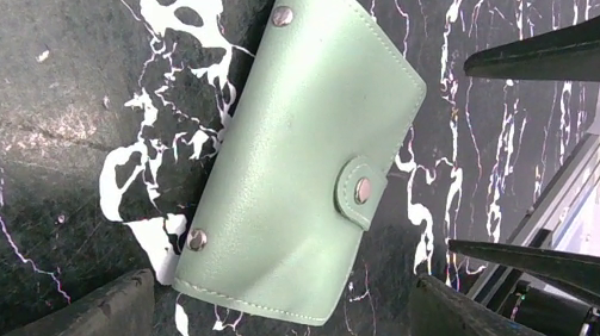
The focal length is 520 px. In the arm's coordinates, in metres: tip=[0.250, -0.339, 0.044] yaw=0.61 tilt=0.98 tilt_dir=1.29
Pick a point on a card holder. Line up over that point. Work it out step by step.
Card holder: pixel (332, 97)
Where the gripper would land: (245, 270)
Error right in the image ≈ 0.037 m
Error up in the image ≈ 0.050 m
Image right, in the arm's axes = (cos(yaw), sin(yaw)) = (cos(0.61), sin(0.61)) = (0.820, 0.573)
Image up, in the arm's axes = (-sin(yaw), cos(yaw)) = (-0.573, 0.820)
Move = error right × image right + error up × image up = 0.037 × (0.820, 0.573) + 0.050 × (-0.573, 0.820) = (0.002, 0.062) m
New position = tip + move = (0.250, -0.339) + (0.002, 0.062) = (0.252, -0.277) m
Length of the move = √(0.002² + 0.062²) = 0.062 m
Lined up before moving (within 0.02 m)? 0.062 ≥ 0.02, so no
